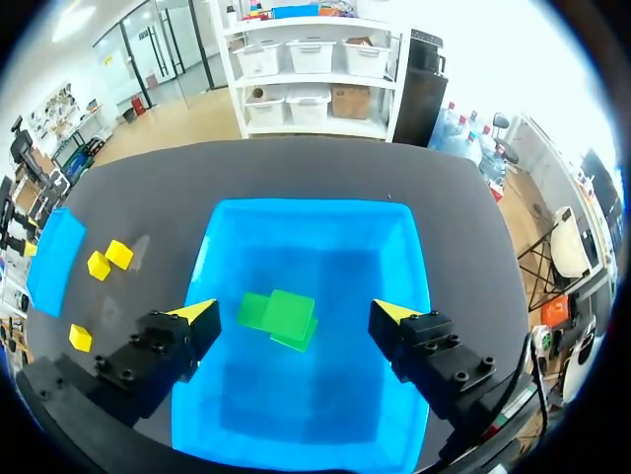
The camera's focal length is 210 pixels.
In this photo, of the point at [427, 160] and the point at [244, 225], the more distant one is the point at [427, 160].
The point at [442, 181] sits 10.8 inches from the camera.
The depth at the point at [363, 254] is 8.3 inches.
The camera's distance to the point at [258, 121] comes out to 53.5 inches.
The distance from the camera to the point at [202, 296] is 5.6 inches.
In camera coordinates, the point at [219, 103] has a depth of 84.4 inches.
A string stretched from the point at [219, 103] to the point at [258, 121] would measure 53.5 inches.
